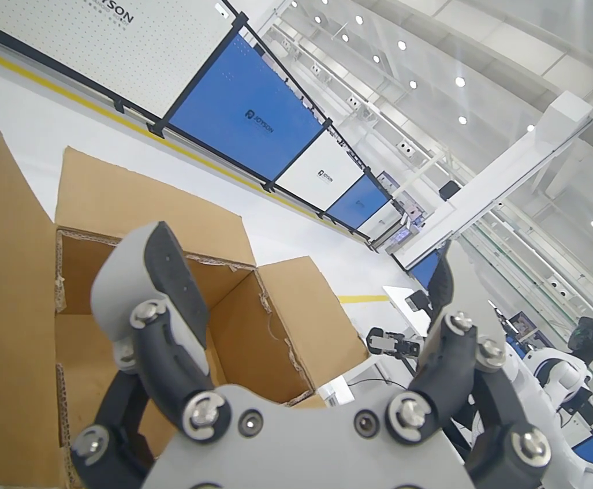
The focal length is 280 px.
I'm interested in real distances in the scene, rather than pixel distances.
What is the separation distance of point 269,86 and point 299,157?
1048 mm

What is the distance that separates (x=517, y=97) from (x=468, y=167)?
206.4 centimetres

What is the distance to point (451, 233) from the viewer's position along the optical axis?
6600 millimetres

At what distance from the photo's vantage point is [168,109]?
2242mm

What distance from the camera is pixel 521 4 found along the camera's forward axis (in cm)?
523.0

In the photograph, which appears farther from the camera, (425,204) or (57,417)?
(425,204)

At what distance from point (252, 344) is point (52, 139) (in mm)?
1734

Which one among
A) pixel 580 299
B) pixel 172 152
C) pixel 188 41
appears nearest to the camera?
pixel 188 41

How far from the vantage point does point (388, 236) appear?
6763 mm

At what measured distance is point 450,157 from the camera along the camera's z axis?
7.434m

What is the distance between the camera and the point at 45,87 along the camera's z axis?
1.634 m

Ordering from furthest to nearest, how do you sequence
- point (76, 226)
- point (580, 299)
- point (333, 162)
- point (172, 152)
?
point (580, 299), point (333, 162), point (172, 152), point (76, 226)

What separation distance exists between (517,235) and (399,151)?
4298 millimetres

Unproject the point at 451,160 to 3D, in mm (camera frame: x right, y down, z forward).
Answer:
(4362, -2357, 7416)

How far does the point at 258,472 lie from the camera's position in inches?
2.58

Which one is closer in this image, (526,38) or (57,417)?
(57,417)

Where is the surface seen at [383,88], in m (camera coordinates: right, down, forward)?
(2.700, -4.844, 8.131)

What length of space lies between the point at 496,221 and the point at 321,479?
10.045m

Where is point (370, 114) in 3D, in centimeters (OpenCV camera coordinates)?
(222.5, -388.5, 792.5)

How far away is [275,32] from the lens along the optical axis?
295.89 inches

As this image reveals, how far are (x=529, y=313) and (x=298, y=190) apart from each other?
8.231m

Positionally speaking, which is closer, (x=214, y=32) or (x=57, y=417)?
(x=57, y=417)

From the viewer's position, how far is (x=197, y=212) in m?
0.476
